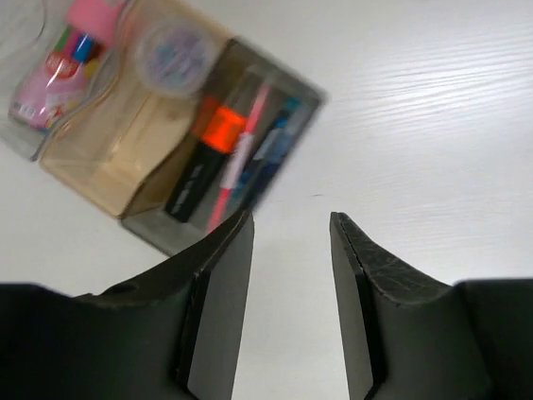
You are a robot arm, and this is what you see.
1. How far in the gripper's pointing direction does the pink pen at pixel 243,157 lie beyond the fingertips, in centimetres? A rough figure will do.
Roughly 13 centimetres.
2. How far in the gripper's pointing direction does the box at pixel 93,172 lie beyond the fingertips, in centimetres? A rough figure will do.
Roughly 12 centimetres.
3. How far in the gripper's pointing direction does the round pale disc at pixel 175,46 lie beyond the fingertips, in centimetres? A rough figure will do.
Roughly 17 centimetres.
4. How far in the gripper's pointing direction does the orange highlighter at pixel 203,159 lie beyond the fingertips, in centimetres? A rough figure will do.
Roughly 13 centimetres.
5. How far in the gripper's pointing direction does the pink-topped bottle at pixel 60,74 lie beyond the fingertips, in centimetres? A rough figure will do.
Roughly 17 centimetres.
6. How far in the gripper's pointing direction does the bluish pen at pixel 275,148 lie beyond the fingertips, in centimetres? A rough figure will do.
Roughly 14 centimetres.
